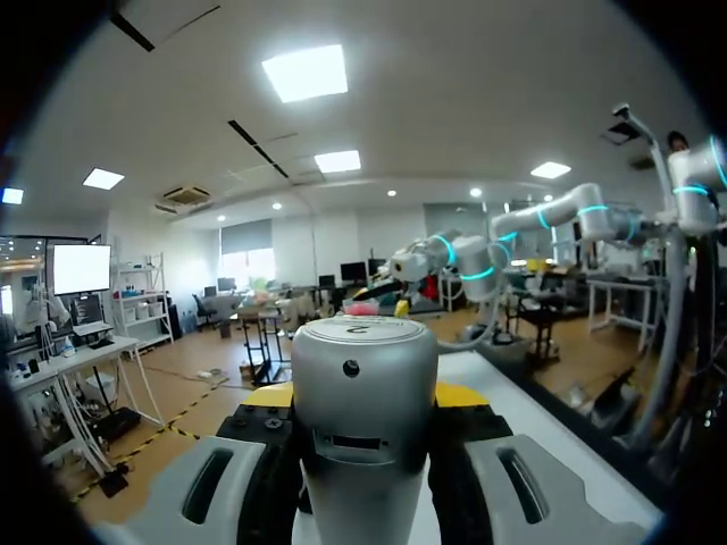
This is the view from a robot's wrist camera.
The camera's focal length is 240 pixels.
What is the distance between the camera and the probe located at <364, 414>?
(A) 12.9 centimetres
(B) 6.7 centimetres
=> (B) 6.7 centimetres
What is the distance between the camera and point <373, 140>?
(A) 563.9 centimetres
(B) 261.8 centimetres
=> (B) 261.8 centimetres
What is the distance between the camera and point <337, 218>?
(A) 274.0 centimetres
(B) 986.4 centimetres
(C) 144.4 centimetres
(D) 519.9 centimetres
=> (D) 519.9 centimetres
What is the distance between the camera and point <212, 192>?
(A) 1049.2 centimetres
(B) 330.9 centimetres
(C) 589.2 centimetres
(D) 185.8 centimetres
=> (B) 330.9 centimetres
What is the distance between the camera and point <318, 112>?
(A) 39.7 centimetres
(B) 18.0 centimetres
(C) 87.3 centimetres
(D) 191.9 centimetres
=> (D) 191.9 centimetres
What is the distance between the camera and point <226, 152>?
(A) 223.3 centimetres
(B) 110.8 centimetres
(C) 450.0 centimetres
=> (A) 223.3 centimetres
